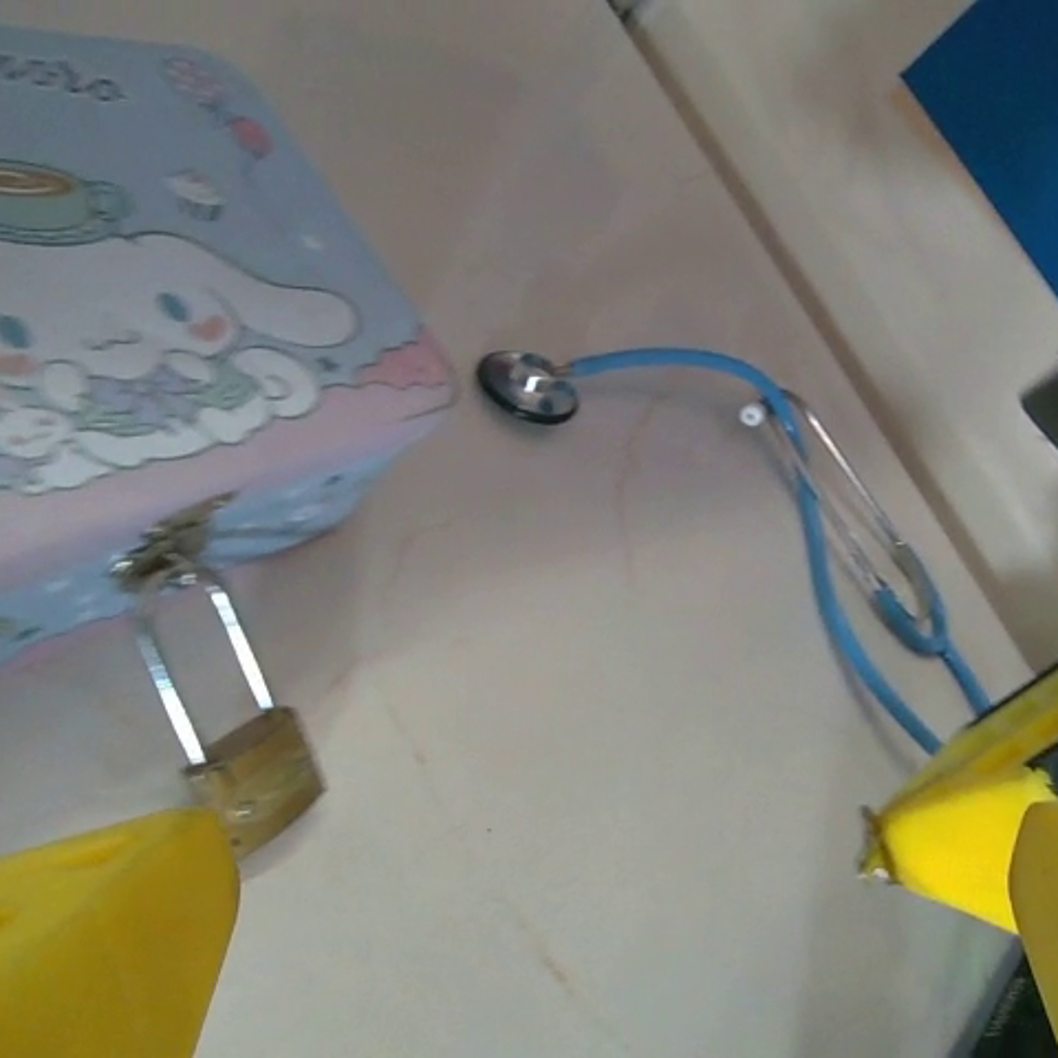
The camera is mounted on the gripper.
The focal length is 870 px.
Prompt: 1 cm wide hole, the brass padlock near 256,772 pass or not
Response: nope

Prompt: What distance is there between the pale blue cartoon box near 153,325 and the brass padlock near 256,772? (Unit: cm)
Response: around 10.8 cm

Prompt: Along whichever side is longest, how long is the brass padlock near 256,772? (Unit: cm)
Response: around 7.1 cm

Prompt: Depth of the brass padlock near 256,772 from the viewer? (Unit: cm)
Response: around 21.2 cm

